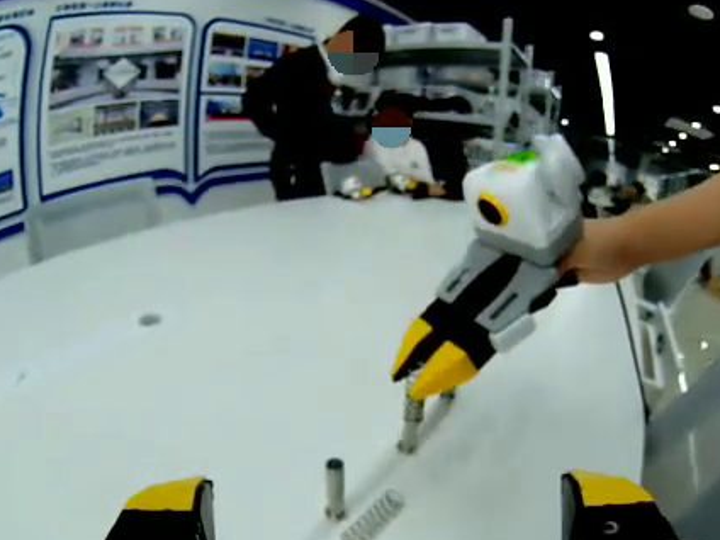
<question>Depth estimate for the loose spring at (372, 520), please.</question>
<answer>205 mm.</answer>
<question>How far back from the lens is the bare metal pin at (335, 488)?</question>
<answer>191 mm.</answer>
<question>Which is at less depth: pixel (554, 321) or pixel (620, 163)?</question>
<answer>Pixel (554, 321).</answer>
<question>I want to know how far pixel (661, 213) is from the bare metal pin at (335, 488).</question>
<answer>315 mm.</answer>
<question>Where along the depth axis is pixel (225, 51), counting from the camera?</question>
<answer>1948 mm.</answer>
<question>Which one is more distant from the lens: pixel (153, 418) or pixel (661, 213)?</question>
<answer>Pixel (153, 418).</answer>
<question>Looking at this photo, what's the depth of pixel (354, 503)?</question>
<answer>220 mm.</answer>
<question>Depth of pixel (379, 348) from the viewer?</question>
<answer>418 mm.</answer>
